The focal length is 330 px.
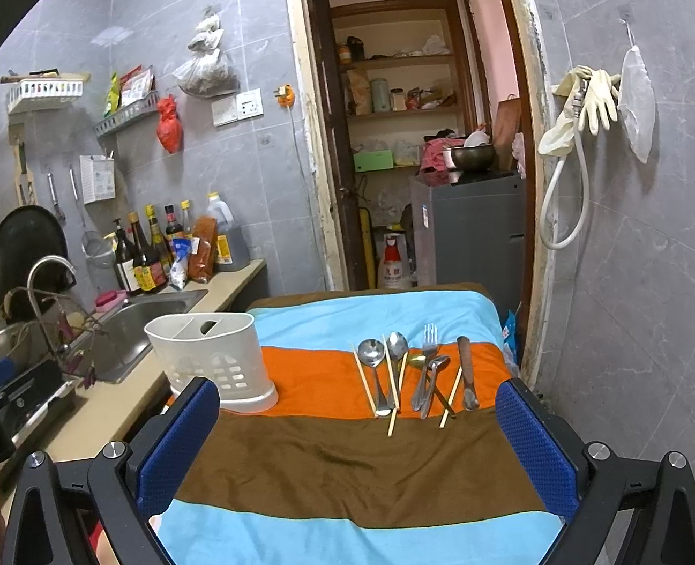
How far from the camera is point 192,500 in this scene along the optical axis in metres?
0.284

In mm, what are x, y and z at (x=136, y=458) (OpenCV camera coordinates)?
(-53, 44, 61)

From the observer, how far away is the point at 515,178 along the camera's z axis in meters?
1.229

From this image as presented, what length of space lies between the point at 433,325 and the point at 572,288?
30.28 inches

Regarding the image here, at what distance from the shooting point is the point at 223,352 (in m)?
0.391

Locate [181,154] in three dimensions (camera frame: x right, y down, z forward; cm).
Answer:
(-56.2, -43.4, 95.5)

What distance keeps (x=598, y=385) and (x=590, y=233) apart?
0.483m

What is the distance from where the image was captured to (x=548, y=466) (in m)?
0.066

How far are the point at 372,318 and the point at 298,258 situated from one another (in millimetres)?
530

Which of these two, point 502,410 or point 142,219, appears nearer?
point 502,410

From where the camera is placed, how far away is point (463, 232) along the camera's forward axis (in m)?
1.326

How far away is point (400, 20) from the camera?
173.3 cm

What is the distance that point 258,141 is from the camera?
92.5cm

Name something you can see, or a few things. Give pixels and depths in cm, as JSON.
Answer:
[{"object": "striped cloth", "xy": [357, 461], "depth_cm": 32.3}, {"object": "knife", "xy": [466, 370], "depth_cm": 44.6}, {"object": "white slotted utensil caddy", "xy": [213, 354], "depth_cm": 39.1}, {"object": "fork", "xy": [429, 341], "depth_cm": 52.3}]

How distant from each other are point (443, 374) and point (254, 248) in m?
0.802

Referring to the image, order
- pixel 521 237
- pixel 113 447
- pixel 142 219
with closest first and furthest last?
pixel 113 447 → pixel 142 219 → pixel 521 237

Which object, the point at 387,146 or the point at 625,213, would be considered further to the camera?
the point at 387,146

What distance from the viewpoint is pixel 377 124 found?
2.084m
